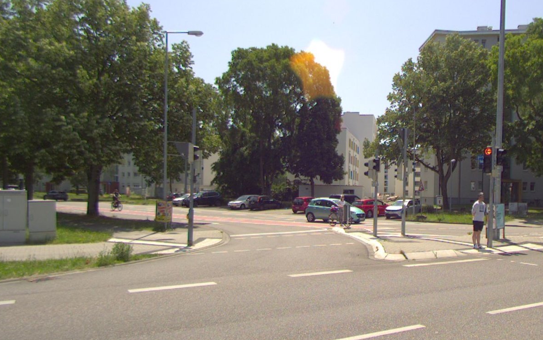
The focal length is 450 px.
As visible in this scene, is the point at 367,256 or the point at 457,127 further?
the point at 457,127

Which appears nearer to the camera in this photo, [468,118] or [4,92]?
[4,92]

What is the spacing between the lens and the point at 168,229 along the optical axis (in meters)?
19.1

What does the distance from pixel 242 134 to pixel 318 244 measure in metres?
53.7

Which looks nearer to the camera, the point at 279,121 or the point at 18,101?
the point at 18,101

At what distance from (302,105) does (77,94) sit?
132 feet

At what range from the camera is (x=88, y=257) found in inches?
442

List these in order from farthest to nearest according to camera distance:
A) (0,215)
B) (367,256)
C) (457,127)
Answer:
(457,127), (0,215), (367,256)

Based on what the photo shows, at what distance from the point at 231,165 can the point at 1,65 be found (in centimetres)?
4376

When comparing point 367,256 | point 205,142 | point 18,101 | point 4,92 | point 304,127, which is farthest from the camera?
point 304,127

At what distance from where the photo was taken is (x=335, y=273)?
8536 mm

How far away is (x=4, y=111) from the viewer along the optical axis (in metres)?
23.1

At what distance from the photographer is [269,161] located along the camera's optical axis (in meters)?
63.2

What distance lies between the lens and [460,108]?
4590cm

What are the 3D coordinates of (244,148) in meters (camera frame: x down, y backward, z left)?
(-2.78, -63.90, 3.56)

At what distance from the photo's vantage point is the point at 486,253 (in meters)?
11.5

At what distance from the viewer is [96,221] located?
874 inches

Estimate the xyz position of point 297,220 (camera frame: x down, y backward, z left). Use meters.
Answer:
(2.82, -26.05, -1.52)

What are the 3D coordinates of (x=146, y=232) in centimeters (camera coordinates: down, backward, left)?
(231, -1791, 464)

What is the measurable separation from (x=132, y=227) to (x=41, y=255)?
8497 millimetres

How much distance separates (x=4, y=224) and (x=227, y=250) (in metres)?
7.82

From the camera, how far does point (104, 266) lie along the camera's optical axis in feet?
32.8

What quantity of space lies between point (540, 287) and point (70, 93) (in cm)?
2349
